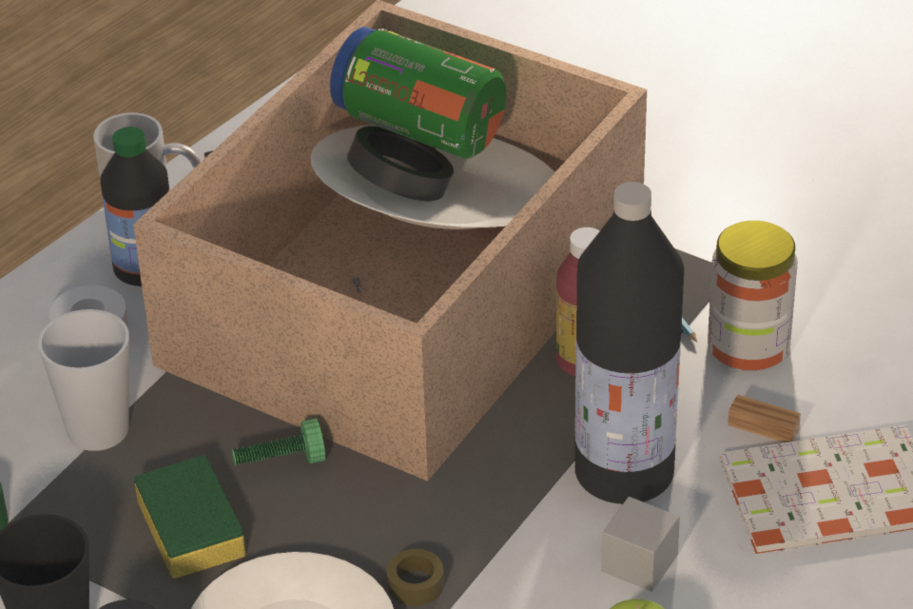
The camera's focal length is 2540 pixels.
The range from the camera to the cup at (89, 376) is 220cm.
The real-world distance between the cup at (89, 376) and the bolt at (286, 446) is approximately 18cm.
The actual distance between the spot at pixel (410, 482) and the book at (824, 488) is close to 36cm.
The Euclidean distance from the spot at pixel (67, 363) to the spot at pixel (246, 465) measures 19cm.
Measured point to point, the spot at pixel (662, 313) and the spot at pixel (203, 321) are 44cm apart.
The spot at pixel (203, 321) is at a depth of 227cm.
